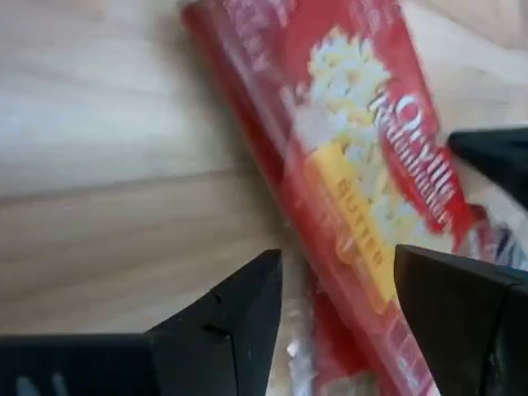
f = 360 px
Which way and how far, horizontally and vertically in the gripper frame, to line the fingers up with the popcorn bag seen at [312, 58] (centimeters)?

left 0.8 centimeters; up 5.9 centimeters

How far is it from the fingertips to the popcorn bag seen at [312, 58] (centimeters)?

6.4 centimeters

